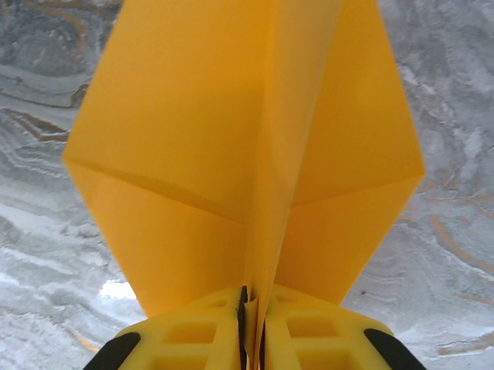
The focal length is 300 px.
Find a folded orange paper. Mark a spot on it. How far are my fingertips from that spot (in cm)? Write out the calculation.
Where the fingertips would meet: at (251, 299), depth ≈ 9.3 cm
Folded orange paper: at (231, 146), depth ≈ 9.6 cm
Ahead = object depth − fingertip depth = 9.6 − 9.3 = 0.3 cm
Right of the fingertips ≈ -0.6 cm
Down from the fingertips ≈ -4.8 cm
Straight-line distance = √(ahead² + right² + down²) = √(0.3² + (-0.6)² + (-4.8)²) = 4.8 cm
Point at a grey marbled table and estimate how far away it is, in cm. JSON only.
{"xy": [45, 254], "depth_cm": 10.6}
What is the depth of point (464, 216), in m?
0.102
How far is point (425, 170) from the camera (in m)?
0.100
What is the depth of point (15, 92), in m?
0.099
